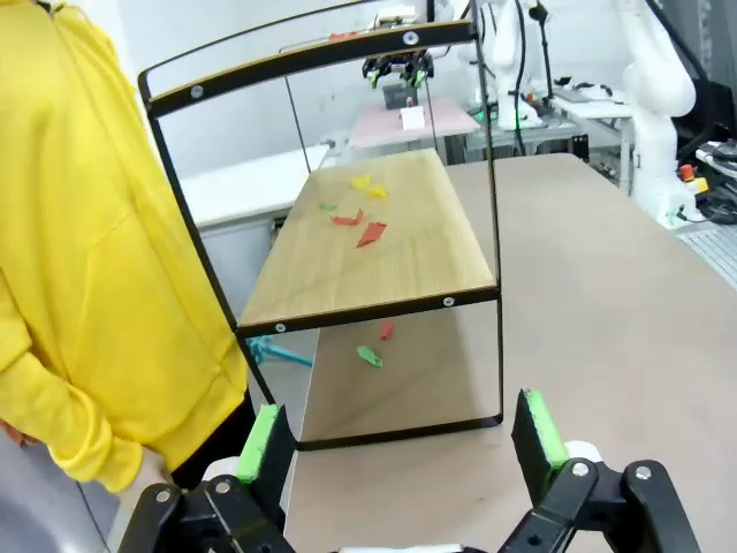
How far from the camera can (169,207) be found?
20.98 inches

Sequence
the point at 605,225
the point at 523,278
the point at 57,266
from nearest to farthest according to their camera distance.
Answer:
1. the point at 57,266
2. the point at 523,278
3. the point at 605,225

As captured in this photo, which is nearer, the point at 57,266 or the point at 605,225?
the point at 57,266

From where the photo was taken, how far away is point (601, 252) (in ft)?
1.897

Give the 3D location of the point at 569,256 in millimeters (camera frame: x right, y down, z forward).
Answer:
(308, -41, 591)

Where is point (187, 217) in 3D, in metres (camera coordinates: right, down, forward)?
(-0.125, -0.045, 0.266)

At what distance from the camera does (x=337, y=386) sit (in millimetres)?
463

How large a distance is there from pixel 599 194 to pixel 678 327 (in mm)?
424

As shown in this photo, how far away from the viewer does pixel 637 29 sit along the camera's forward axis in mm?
654

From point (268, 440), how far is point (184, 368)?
46.3 centimetres

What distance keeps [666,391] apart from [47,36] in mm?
800

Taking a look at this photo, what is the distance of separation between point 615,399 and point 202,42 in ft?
8.925

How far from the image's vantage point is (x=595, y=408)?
0.358 m

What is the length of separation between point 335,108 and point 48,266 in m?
3.346

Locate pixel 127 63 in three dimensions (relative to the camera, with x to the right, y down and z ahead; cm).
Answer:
(-105.6, -95.7, 143.2)

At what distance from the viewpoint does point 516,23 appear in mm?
1557

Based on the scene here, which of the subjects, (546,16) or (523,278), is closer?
(523,278)

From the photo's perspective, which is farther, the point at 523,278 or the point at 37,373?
the point at 523,278

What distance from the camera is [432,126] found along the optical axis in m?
1.868

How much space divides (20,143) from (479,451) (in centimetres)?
55.1

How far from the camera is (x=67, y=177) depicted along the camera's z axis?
1.209 ft

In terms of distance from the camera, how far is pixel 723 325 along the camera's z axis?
1.276ft

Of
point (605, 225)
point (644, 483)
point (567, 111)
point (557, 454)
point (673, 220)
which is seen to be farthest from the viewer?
point (567, 111)
